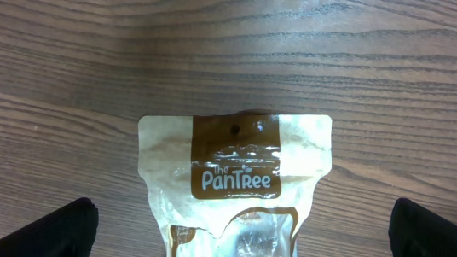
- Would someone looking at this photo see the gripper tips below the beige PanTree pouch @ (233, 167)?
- Yes.
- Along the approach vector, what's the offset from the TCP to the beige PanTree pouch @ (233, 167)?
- About 0.103 meters.
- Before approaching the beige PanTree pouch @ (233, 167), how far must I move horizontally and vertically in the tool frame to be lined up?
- 0.003 meters to the left / 0.057 meters down.
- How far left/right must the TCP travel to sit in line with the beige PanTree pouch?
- 0.003 meters to the left.
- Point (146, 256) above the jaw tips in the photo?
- No.
